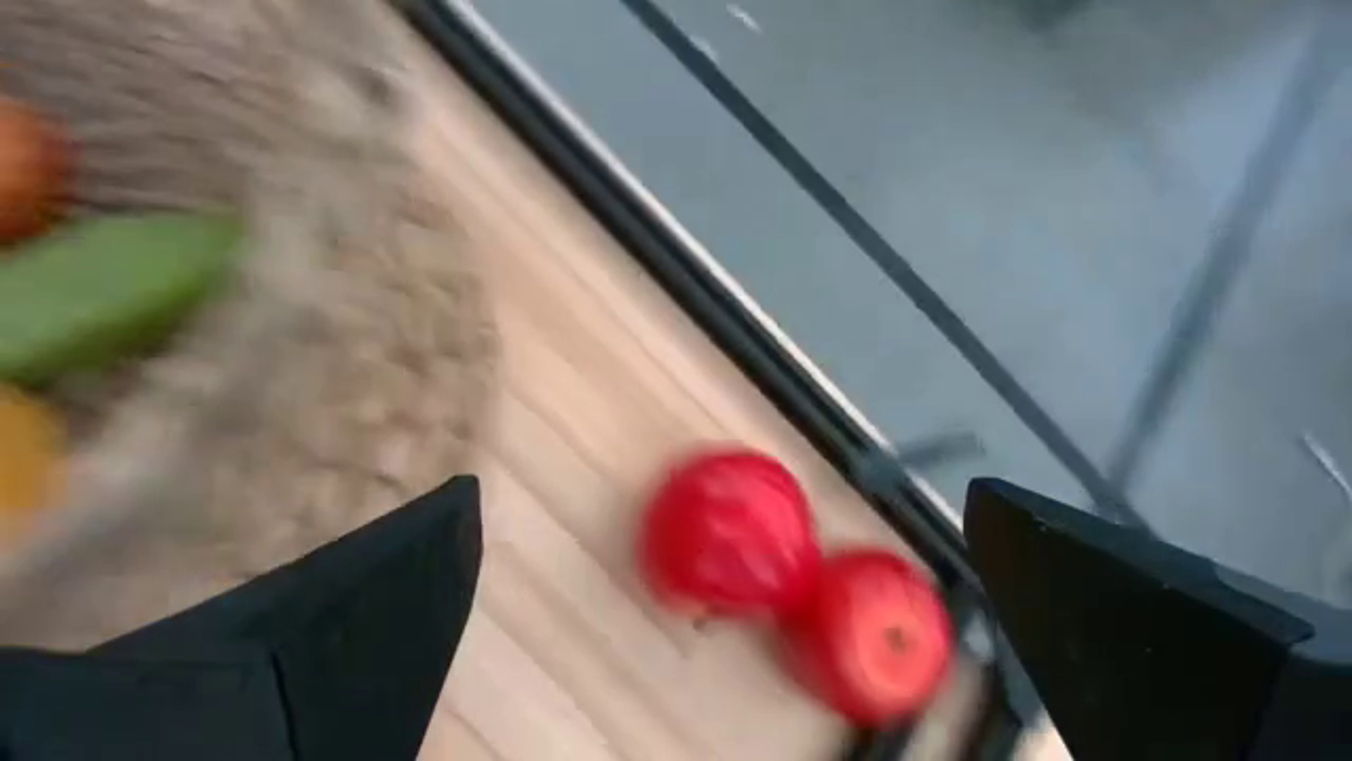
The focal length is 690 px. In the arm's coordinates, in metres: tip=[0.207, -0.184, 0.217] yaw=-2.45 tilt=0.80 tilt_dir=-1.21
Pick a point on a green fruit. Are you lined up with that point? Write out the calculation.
Green fruit: pixel (106, 282)
Going straight down, the gripper lands at: (532, 611)
Error right in the image ≈ -0.173 m
Error up in the image ≈ 0.106 m
Image right, in the arm's axes = (cos(yaw), sin(yaw)) = (cos(-2.45), sin(-2.45)) = (-0.770, -0.638)
Image up, in the arm's axes = (-sin(yaw), cos(yaw)) = (0.638, -0.770)
Move = error right × image right + error up × image up = -0.173 × (-0.770, -0.638) + 0.106 × (0.638, -0.770) = (0.201, 0.029) m
Goal = tip + move = (0.207, -0.184) + (0.201, 0.029) = (0.408, -0.155) m
Distance to move = √(0.201² + 0.029²) = 0.203 m
Lined up (within 0.02 m)? 0.203 ≥ 0.02, so no
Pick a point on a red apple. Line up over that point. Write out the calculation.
Red apple: pixel (871, 630)
Going straight down, the gripper lands at: (532, 611)
Error right in the image ≈ 0.138 m
Error up in the image ≈ -0.009 m
Image right, in the arm's axes = (cos(yaw), sin(yaw)) = (cos(-2.45), sin(-2.45)) = (-0.770, -0.638)
Image up, in the arm's axes = (-sin(yaw), cos(yaw)) = (0.638, -0.770)
Move = error right × image right + error up × image up = 0.138 × (-0.770, -0.638) + (-0.009) × (0.638, -0.770) = (-0.112, -0.081) m
Goal = tip + move = (0.207, -0.184) + (-0.112, -0.081) = (0.095, -0.265) m
Distance to move = √((-0.112)² + (-0.081)²) = 0.138 m
Lined up already (within 0.02 m)? 0.138 ≥ 0.02, so no
